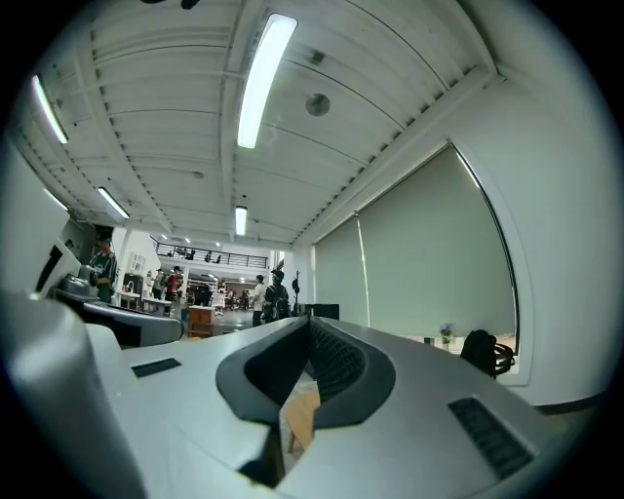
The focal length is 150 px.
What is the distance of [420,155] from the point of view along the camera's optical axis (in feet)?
4.329

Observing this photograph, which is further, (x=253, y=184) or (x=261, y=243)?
(x=261, y=243)

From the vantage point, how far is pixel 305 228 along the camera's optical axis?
12.379ft

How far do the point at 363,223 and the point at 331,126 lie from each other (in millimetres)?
1486

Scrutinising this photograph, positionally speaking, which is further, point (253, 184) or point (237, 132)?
point (253, 184)

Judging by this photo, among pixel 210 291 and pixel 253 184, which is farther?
pixel 210 291

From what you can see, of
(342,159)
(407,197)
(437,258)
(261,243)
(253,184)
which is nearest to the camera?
(437,258)

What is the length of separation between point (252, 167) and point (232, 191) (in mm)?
691

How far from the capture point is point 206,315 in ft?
9.681

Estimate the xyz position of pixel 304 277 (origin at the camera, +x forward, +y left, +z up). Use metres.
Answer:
(3.713, 0.223, -0.778)

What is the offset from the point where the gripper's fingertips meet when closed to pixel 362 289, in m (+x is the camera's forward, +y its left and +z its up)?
(2.039, -0.755, -0.607)

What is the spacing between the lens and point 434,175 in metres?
1.280

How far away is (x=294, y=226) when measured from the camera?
3659 millimetres

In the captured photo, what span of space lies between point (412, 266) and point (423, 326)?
65.8cm

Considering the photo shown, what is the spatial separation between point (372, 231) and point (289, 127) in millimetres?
1758

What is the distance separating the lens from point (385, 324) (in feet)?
5.420

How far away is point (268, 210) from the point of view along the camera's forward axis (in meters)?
2.883

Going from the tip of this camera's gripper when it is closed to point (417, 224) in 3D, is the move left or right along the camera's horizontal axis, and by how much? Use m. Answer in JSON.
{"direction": "right", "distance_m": 1.198}

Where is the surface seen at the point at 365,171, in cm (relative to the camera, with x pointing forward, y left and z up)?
(194.6, -75.5, 111.0)

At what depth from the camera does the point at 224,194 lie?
6.775 ft

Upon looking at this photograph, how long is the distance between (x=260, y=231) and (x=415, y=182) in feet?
11.594

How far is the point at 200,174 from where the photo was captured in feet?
5.948

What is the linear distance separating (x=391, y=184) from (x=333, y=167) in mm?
835

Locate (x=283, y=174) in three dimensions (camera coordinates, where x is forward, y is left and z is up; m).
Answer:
(2.036, 0.448, 1.071)

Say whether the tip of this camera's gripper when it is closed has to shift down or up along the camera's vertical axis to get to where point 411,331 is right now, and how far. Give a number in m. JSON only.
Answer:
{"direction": "down", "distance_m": 0.887}

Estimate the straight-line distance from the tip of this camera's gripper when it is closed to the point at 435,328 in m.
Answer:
1.747

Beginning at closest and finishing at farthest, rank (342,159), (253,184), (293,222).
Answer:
(342,159), (253,184), (293,222)
